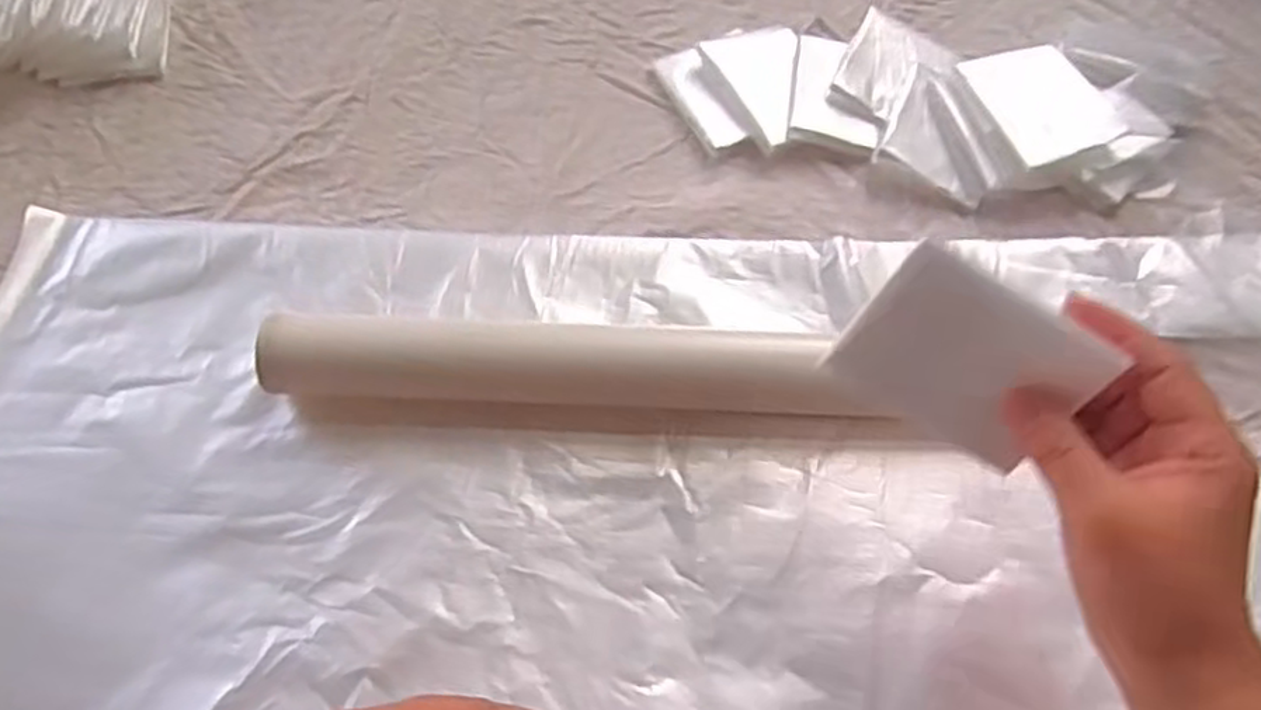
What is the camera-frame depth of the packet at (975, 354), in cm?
32.4
